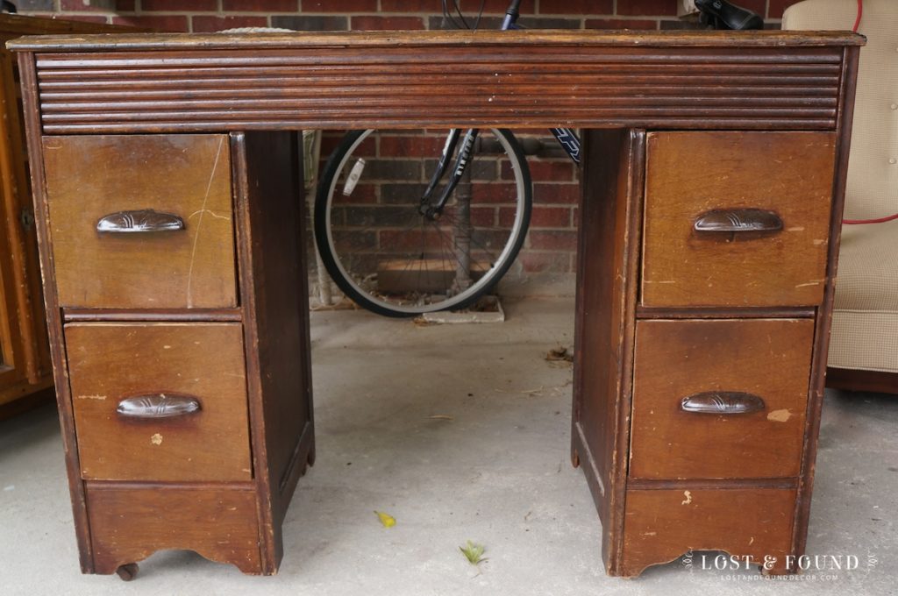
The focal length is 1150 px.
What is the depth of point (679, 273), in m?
1.63
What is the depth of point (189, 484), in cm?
171.7
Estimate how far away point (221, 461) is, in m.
1.71
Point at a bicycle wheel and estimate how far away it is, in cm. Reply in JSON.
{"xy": [411, 237], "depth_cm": 345.2}
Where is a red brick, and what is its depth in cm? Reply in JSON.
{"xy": [155, 23], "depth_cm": 318.0}
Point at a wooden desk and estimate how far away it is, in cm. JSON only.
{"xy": [641, 270], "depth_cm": 163.9}
